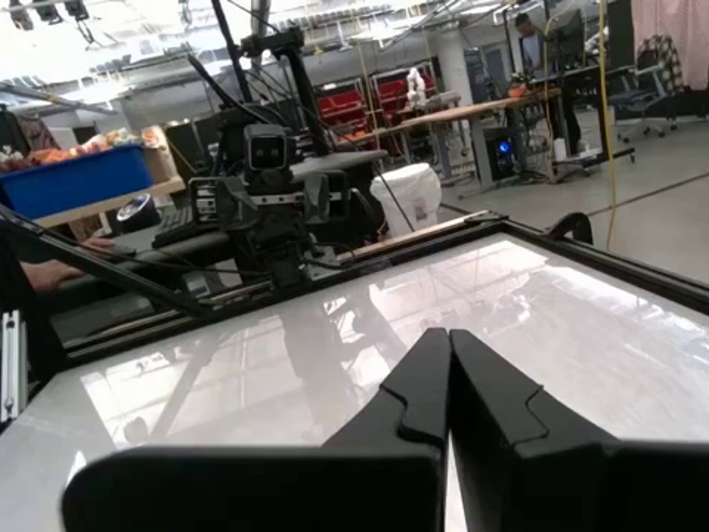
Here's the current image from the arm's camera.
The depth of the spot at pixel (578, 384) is 0.375m.
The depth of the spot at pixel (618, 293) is 0.507m.
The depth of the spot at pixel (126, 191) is 2.298m.
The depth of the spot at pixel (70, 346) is 0.817m.
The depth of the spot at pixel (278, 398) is 0.508m.
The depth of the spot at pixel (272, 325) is 0.718m.
